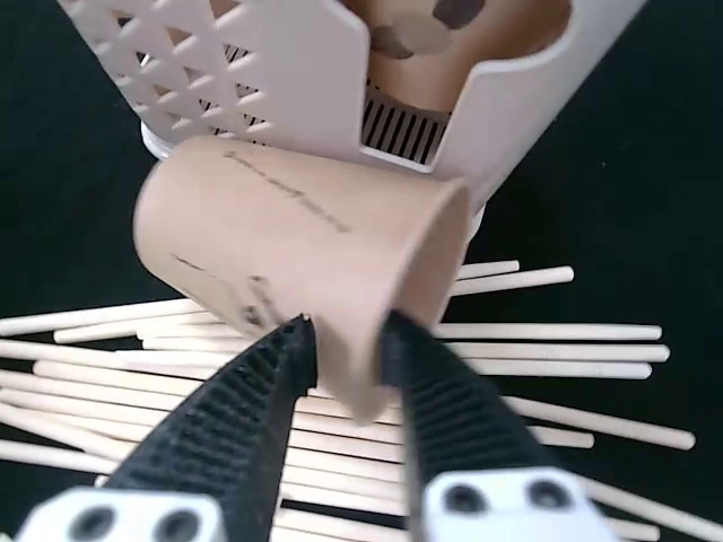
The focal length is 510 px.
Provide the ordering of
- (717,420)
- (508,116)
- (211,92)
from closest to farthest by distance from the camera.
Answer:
(508,116) < (211,92) < (717,420)

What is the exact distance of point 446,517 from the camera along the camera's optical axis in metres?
0.07

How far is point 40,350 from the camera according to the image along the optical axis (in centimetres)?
18.6

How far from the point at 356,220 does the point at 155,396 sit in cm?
10.4

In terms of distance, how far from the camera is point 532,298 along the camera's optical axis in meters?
0.20

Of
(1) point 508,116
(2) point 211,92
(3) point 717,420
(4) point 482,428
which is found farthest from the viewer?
(3) point 717,420

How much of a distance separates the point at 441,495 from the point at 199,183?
0.11 m

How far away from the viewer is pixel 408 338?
12.2cm

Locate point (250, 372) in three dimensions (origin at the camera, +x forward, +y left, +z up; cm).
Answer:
(10.8, 2.2, -2.2)

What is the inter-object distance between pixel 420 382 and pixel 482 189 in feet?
0.23

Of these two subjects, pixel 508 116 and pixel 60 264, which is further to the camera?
pixel 60 264

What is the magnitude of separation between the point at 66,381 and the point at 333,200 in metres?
0.12

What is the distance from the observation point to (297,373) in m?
0.12

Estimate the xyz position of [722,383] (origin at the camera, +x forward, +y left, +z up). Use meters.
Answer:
(0.191, -0.136, -0.044)

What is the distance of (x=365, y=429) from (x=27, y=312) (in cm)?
13.2

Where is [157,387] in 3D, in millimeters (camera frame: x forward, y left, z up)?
(183, 70, -43)

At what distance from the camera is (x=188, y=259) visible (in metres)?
0.15

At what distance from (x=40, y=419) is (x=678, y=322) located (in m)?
0.24

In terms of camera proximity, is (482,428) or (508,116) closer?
(482,428)

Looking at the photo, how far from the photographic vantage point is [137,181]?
0.20 metres

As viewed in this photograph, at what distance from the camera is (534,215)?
0.681 ft

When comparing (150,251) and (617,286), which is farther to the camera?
(617,286)

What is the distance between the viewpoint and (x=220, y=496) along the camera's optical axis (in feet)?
0.27
